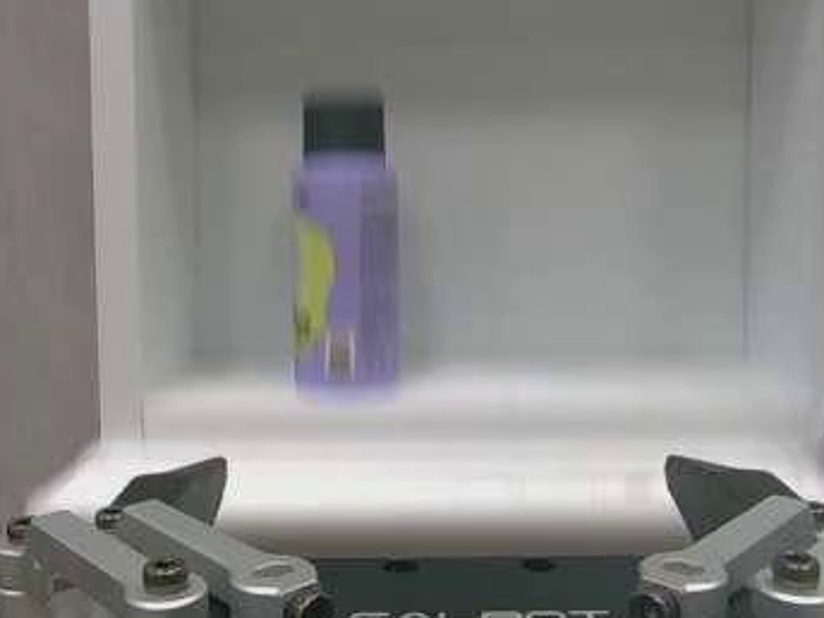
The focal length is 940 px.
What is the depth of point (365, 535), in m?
0.322
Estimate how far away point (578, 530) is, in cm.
32.0
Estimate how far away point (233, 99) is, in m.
0.458
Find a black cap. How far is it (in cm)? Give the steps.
Pixel: (343, 120)
Edge pixels: (304, 124), (381, 121)
Size in pixels = √((381 − 304)² + (124 − 121)²) = 77 px
Real size ≈ 3.2 cm
Depth = focal length × real size ÷ size in pixels = 940 × 3.2 ÷ 77 = 39.1 cm
